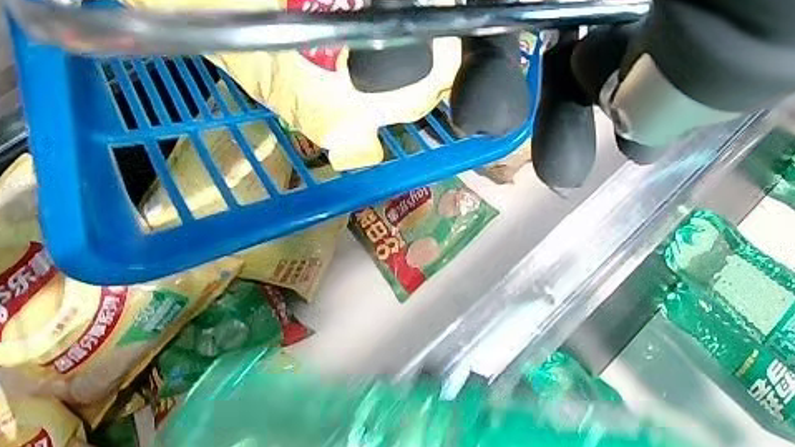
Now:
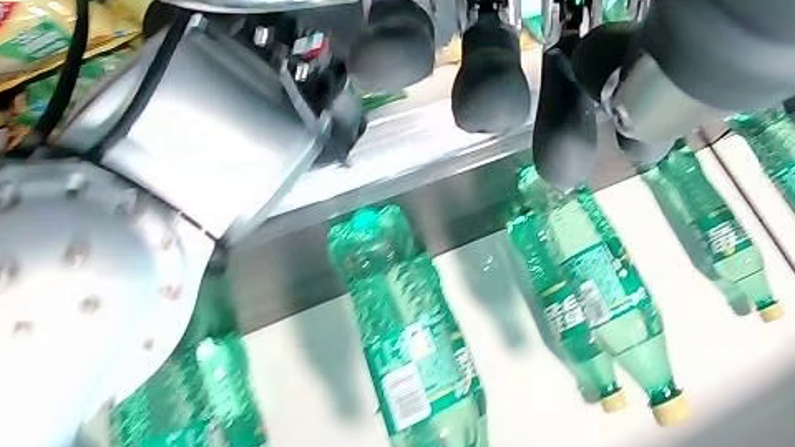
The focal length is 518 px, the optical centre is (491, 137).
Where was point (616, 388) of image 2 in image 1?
out of view
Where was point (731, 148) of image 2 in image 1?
out of view
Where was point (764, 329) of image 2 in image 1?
out of view
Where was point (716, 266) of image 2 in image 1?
out of view
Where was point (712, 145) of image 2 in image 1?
out of view
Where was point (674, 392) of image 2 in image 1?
out of view
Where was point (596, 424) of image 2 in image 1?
out of view
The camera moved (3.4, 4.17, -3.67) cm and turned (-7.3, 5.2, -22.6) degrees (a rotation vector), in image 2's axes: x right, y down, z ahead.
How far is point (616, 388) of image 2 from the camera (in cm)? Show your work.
In image 1: out of view, so can't triangulate
Estimated depth ≈ 48.6 cm
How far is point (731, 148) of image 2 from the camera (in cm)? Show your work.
In image 1: out of view, so can't triangulate
Estimated depth ≈ 65.8 cm
